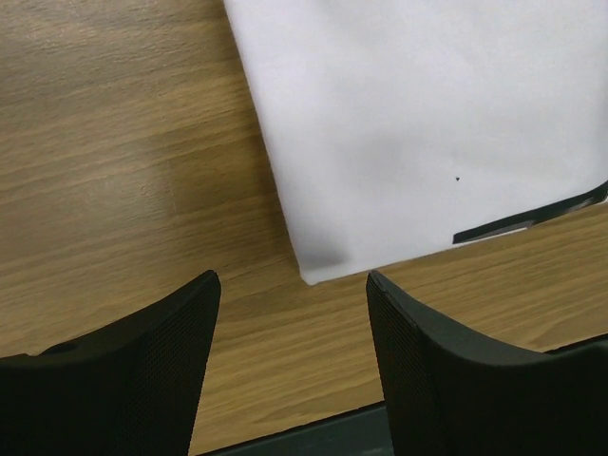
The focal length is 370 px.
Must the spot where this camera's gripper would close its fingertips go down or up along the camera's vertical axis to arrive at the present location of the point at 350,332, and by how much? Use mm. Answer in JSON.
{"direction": "down", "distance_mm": 37}

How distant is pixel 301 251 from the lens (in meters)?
0.17

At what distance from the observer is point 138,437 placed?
8.0 centimetres

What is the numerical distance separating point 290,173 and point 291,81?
1.36 inches

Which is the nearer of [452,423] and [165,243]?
[452,423]

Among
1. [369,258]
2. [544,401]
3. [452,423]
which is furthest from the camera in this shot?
[369,258]

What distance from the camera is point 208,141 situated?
143 mm

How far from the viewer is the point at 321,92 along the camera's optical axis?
137mm

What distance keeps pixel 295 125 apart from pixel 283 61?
0.02 m

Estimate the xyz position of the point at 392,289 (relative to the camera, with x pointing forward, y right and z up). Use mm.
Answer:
(121, 28, -18)

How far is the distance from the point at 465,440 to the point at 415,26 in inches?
5.14

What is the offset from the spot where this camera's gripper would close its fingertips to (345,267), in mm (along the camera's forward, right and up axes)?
(26, 25, 2)

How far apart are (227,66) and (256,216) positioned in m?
0.06

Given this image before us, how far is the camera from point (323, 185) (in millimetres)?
154

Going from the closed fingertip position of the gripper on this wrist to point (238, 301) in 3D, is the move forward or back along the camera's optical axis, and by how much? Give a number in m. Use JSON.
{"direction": "forward", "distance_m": 0.035}

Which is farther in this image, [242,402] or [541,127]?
[242,402]

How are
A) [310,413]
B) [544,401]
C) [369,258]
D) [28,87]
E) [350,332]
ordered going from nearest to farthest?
[544,401]
[28,87]
[369,258]
[350,332]
[310,413]

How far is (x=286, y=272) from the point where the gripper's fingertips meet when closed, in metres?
0.03

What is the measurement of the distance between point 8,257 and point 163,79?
0.323ft

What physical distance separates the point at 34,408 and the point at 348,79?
0.13m

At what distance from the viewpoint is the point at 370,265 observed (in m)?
0.18

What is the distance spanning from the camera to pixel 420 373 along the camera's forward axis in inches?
3.24

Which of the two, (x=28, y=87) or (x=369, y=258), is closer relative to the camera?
(x=28, y=87)

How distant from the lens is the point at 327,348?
21.3cm

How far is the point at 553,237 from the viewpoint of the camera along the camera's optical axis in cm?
20.4

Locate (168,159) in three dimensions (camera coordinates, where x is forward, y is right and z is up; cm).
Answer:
(14.3, -5.3, 2.8)

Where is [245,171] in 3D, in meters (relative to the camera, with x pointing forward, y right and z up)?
(0.152, -0.025, 0.025)
